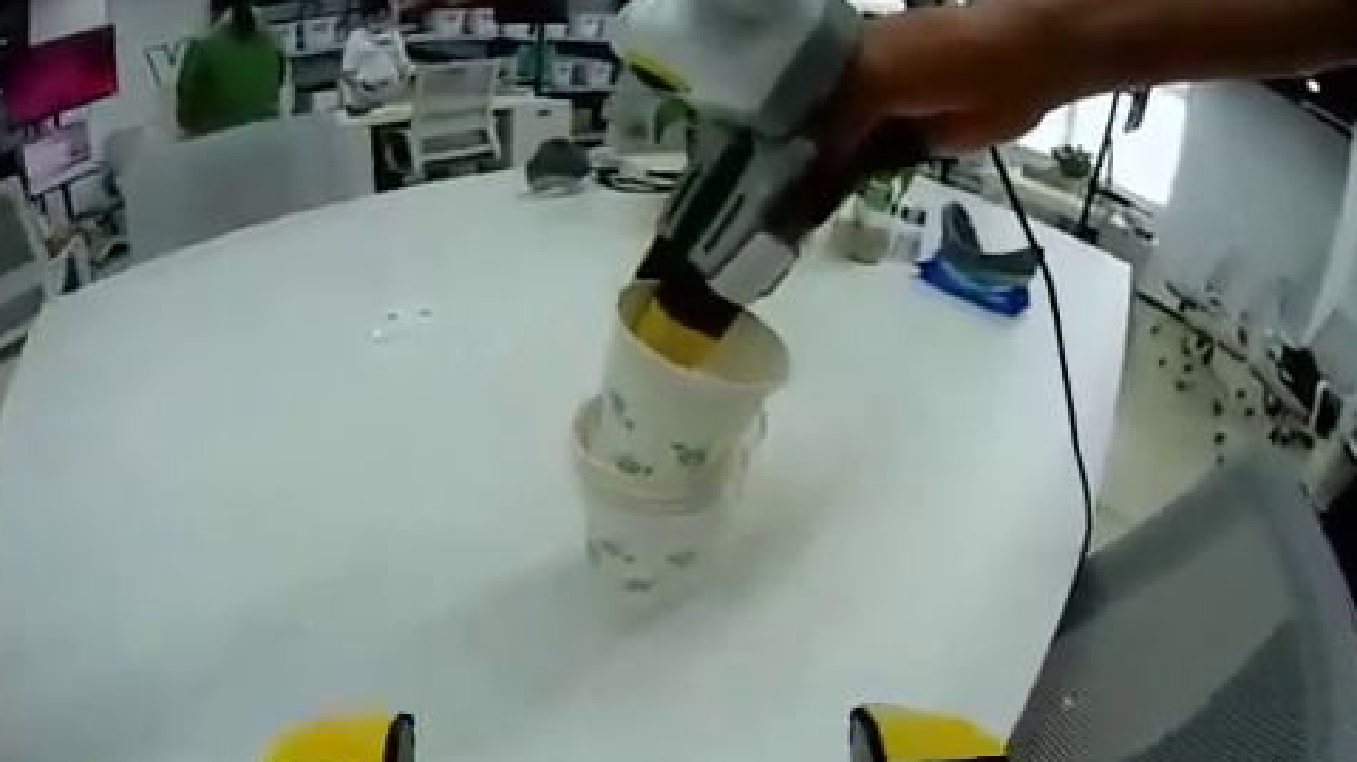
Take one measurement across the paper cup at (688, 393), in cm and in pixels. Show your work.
Real span ≈ 6.5 cm
Opposite edges: (605, 369), (757, 414)
Span in pixels = √((757 − 605)² + (414 − 369)²) = 159 px
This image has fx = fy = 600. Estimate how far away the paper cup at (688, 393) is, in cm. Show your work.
Depth = focal length × real span / span in pixels = 600 × 6.5 / 159 = 24.5 cm
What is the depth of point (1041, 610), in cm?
31.1
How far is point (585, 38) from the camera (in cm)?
460.7
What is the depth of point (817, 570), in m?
0.336
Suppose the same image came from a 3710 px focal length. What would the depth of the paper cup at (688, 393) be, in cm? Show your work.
Depth = focal length × real span / span in pixels = 3710 × 6.5 / 159 = 151.7 cm
